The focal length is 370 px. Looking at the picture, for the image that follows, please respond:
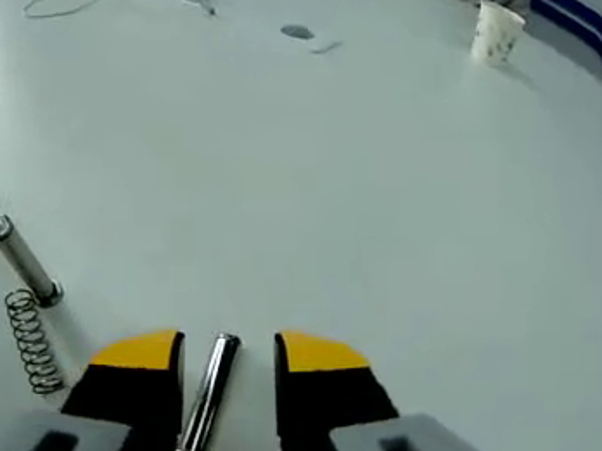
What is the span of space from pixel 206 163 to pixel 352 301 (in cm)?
12.4

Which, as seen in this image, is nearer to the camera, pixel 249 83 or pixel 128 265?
pixel 128 265

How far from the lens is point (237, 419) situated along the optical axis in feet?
0.45

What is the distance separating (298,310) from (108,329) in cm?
9.1

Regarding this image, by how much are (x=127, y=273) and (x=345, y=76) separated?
0.872 feet

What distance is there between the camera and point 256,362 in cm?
15.5

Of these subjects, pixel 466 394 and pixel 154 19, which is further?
pixel 154 19

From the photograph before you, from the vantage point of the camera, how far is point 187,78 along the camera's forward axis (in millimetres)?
285

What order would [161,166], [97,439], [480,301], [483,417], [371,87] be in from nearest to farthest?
1. [97,439]
2. [483,417]
3. [480,301]
4. [161,166]
5. [371,87]

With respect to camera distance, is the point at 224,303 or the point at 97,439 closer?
the point at 97,439

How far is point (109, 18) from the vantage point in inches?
13.92

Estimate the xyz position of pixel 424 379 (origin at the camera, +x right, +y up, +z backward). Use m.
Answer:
(0.063, -0.077, -0.162)

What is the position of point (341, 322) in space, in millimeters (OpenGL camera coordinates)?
(21, -48, -175)

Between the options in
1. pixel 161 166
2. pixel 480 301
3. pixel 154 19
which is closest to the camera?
pixel 480 301

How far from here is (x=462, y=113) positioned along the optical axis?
32.5 centimetres

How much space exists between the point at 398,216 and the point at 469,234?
0.05 metres

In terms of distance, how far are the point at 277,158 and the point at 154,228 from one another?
95 mm

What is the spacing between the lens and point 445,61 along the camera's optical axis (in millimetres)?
403

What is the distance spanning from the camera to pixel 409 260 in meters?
0.21

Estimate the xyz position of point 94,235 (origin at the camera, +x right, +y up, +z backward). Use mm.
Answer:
(-111, -9, -176)

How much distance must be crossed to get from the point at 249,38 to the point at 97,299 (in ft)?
1.03

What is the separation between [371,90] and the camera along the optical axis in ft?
1.04

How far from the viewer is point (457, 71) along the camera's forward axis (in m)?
0.39
